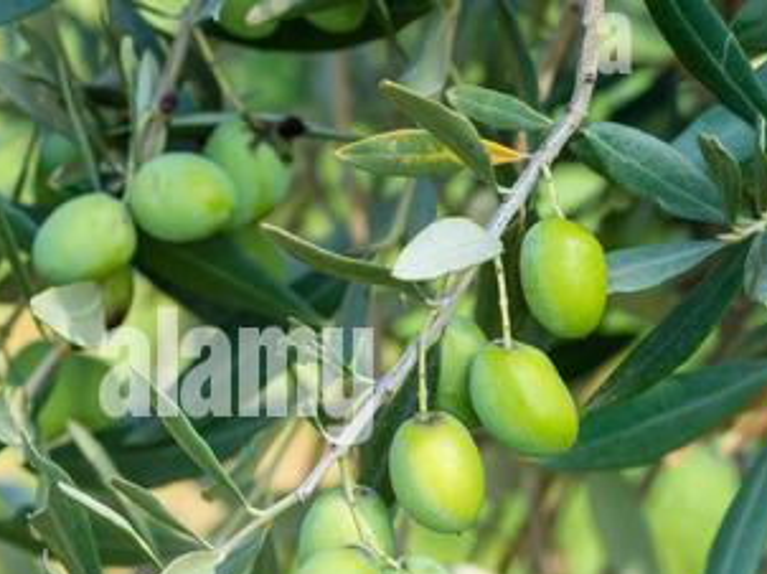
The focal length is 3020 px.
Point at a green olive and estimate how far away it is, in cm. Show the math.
Position in the image: (438, 473)
Edges: (420, 417), (455, 532)
Span in the image = √((455 - 420)² + (532 - 417)²) = 120 px
True span ≈ 2.2 cm
Depth = focal length · true span / span in the image = 3020 · 2.2 / 120 = 55.4 cm
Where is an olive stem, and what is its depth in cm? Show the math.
Position in the image: (504, 303)
Edges: (499, 257), (509, 349)
Span in the image = √((509 - 499)² + (349 - 257)²) = 93 px
True span ≈ 1.7 cm
Depth = focal length · true span / span in the image = 3020 · 1.7 / 93 = 55.2 cm
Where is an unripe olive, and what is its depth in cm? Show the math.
Position in the image: (565, 278)
Edges: (549, 219), (577, 336)
Span in the image = √((577 - 549)² + (336 - 219)²) = 120 px
True span ≈ 2.2 cm
Depth = focal length · true span / span in the image = 3020 · 2.2 / 120 = 55.4 cm
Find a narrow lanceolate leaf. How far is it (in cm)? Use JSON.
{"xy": [735, 560], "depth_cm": 69.2}
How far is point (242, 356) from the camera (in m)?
0.714
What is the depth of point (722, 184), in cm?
58.1
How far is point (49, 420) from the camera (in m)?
0.718
